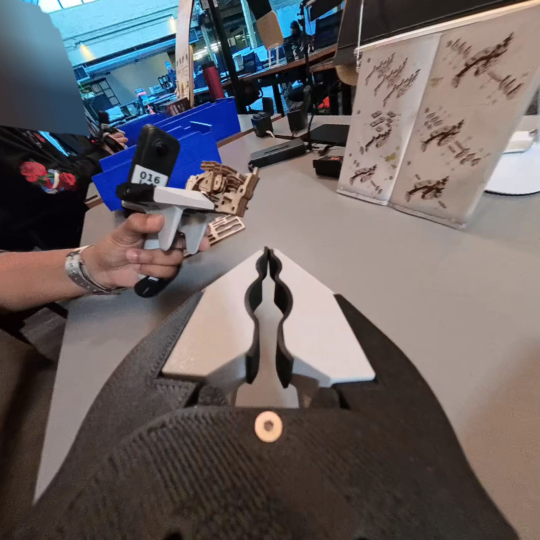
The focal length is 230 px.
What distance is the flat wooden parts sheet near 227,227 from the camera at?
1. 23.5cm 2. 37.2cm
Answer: 2
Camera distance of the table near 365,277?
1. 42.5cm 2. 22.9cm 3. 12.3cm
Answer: 2
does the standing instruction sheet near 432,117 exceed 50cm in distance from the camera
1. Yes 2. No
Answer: 2
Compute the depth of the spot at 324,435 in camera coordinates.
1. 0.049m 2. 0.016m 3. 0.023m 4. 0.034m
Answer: 1
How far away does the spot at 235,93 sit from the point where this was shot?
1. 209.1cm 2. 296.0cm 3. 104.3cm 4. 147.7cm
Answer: 4
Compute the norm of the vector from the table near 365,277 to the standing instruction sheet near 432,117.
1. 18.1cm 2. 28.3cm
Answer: 1
